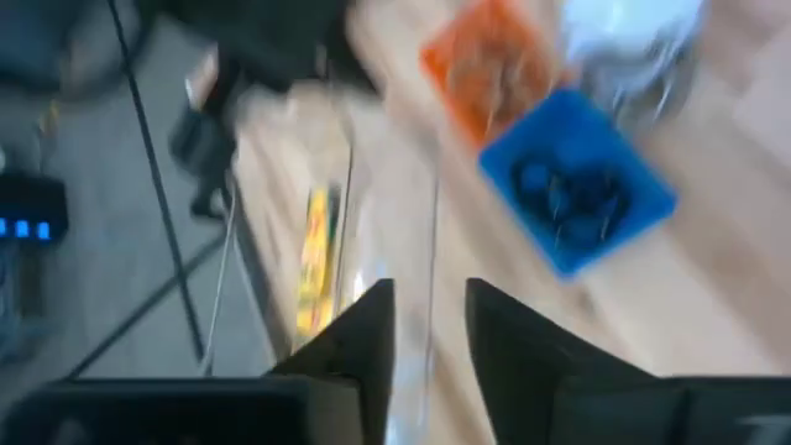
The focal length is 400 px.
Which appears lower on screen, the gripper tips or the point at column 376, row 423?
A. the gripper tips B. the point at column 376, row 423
B
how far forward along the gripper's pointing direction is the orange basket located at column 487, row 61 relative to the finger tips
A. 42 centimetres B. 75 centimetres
A
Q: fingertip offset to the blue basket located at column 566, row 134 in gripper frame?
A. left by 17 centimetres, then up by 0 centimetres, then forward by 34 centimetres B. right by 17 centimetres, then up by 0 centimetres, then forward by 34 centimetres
B
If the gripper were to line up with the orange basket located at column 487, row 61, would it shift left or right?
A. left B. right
B
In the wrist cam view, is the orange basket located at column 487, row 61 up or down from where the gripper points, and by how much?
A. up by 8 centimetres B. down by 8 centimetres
A
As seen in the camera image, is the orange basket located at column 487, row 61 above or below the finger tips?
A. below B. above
B
